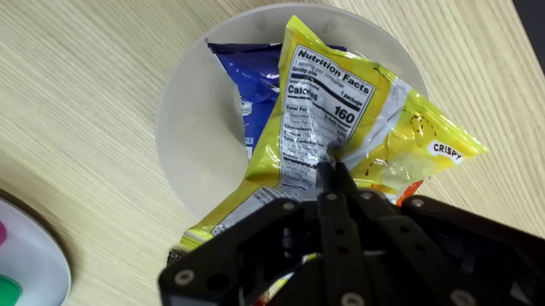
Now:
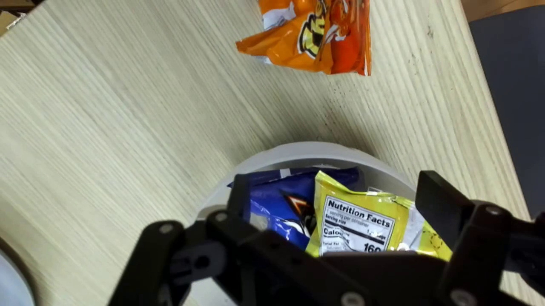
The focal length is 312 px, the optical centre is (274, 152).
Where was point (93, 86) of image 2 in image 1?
[61, 13]
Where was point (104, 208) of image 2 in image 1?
[106, 149]
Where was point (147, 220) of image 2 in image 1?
[151, 153]
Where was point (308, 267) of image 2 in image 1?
on the gripper
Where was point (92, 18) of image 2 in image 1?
out of view
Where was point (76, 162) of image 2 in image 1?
[67, 104]
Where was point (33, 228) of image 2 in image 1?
[45, 182]
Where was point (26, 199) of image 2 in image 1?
[30, 153]
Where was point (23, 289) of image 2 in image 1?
[52, 246]
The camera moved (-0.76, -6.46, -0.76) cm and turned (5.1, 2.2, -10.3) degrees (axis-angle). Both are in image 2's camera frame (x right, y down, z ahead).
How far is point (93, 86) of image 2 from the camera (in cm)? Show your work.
In image 1: (61, 13)
Lens distortion: small
Without the rotation = (61, 13) rotated by (-5.1, -2.2, 10.3) degrees = (78, 6)
Shift in y = 6 - 86 = -80 px
Pixels from centre = 6 - 152 = -146 px
Depth = (focal length * move down - pixels from centre * move ahead) / shift = (312 * (-6.46) - (-146) * (-0.76)) / (-80) = (-2015.52 - 110.96) / (-80) = -2126.48 / (-80) = 26.6 cm
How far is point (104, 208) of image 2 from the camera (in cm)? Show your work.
In image 1: (106, 149)
Lens distortion: small
Without the rotation = (106, 149) rotated by (-5.1, -2.2, 10.3) degrees = (91, 145)
Shift in y = 145 - 208 = -63 px
Pixels from centre = 145 - 152 = -7 px
Depth = (focal length * move down - pixels from centre * move ahead) / shift = (312 * (-6.46) - (-7) * (-0.76)) / (-63) = (-2015.52 - 5.32) / (-63) = -2020.84 / (-63) = 32.1 cm
